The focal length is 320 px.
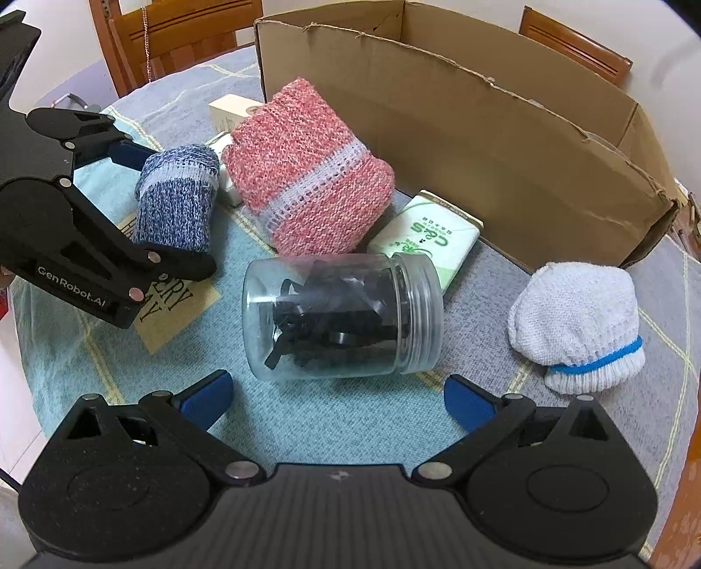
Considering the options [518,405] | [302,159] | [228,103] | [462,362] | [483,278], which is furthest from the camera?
[228,103]

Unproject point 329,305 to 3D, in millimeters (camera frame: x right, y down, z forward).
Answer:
(-4, 2, 117)

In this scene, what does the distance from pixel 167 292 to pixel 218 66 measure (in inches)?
15.39

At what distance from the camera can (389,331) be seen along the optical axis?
4.66 inches

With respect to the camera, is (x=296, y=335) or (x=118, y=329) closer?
(x=296, y=335)

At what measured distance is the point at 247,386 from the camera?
15.1 centimetres

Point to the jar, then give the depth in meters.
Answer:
(341, 319), 0.117 meters

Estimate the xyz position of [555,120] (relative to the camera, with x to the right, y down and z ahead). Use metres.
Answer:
(0.097, -0.081, 0.106)

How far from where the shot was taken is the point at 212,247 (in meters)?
0.193

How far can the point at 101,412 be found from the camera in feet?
0.219

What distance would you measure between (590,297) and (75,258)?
0.231 metres

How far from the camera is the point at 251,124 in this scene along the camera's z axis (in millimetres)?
137

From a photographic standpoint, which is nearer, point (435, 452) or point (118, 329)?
point (435, 452)

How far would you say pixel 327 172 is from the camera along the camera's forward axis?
139mm

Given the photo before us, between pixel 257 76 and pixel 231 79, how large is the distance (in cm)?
3.3

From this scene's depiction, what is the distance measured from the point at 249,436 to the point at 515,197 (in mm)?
184

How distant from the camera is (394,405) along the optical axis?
14.8 cm

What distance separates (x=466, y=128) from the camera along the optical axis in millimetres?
143
